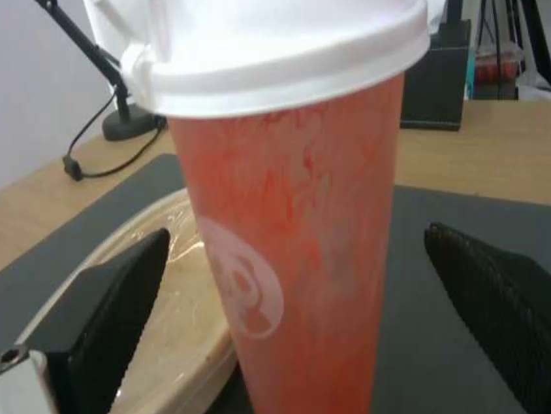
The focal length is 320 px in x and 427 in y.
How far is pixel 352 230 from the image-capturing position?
0.088 metres

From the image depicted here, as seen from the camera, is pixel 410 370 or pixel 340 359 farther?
pixel 410 370

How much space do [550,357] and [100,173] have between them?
62.0 cm

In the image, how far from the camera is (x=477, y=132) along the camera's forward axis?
45.1 centimetres

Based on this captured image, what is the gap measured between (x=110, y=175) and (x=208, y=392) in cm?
44.6

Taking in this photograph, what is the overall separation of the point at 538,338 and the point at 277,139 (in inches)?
2.81

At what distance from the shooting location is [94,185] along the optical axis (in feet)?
1.712

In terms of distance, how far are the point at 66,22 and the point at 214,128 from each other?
0.787 metres

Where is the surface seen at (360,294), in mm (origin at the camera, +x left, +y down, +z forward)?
(-27, 21, 101)

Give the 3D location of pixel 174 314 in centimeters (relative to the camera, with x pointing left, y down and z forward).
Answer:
(7.7, 6.2, 24.1)

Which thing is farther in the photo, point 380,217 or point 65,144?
point 65,144

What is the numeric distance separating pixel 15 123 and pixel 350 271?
115.7 centimetres

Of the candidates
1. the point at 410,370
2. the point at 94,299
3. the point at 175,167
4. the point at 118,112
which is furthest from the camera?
the point at 118,112

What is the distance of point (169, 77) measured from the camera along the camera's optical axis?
6.5 cm

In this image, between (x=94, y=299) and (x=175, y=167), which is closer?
(x=94, y=299)

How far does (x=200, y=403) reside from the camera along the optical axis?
0.188 metres

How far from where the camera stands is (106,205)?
459 millimetres

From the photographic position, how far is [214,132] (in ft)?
0.241

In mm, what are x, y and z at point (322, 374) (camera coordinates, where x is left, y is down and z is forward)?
(-16, 44, 111)

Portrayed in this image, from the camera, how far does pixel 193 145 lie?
0.080 metres

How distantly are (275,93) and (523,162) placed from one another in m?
0.433

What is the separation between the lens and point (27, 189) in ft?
1.823

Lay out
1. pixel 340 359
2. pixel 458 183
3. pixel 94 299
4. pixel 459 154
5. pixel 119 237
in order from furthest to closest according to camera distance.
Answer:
pixel 459 154 > pixel 458 183 > pixel 119 237 > pixel 340 359 > pixel 94 299
